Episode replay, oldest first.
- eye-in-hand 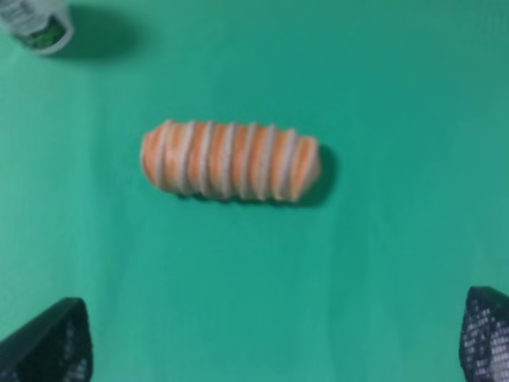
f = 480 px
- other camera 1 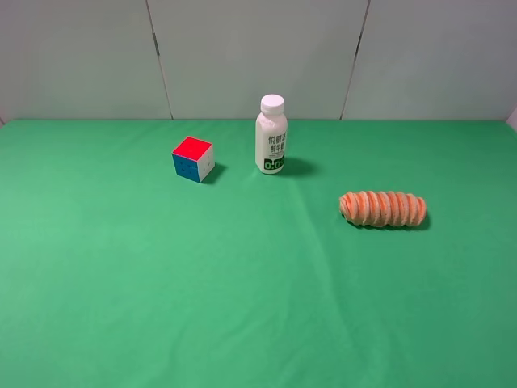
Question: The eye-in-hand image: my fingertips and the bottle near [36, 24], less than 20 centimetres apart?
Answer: No.

